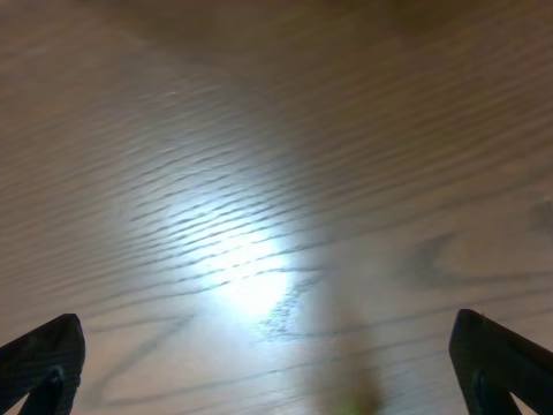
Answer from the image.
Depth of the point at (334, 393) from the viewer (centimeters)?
~26.2 cm.
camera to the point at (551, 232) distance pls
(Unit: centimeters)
~22.0 cm.
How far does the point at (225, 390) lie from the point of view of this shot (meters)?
~0.254 m.
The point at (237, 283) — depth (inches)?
~8.6 in.
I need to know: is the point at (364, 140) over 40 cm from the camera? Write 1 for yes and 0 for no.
0
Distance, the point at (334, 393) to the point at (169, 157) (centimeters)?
~19.7 cm.
